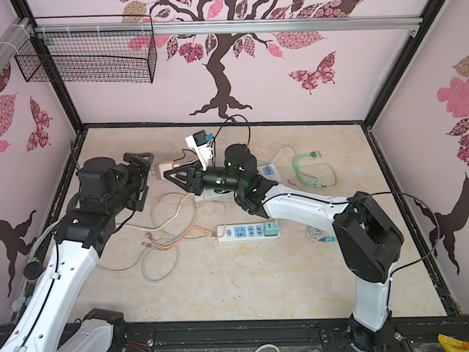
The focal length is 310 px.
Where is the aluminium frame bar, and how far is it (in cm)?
(10, 42), 81.1 cm
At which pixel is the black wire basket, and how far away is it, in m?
(117, 49), 0.968 m
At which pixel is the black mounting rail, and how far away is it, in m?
(319, 341), 0.759 m
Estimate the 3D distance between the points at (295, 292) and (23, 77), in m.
0.963
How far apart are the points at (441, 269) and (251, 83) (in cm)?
84.9
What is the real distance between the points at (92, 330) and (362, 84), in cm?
116.7
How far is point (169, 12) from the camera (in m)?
0.928
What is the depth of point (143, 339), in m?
0.749
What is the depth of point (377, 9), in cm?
93.9
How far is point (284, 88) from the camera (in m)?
1.178
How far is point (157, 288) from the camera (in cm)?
84.1
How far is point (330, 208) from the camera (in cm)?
54.3
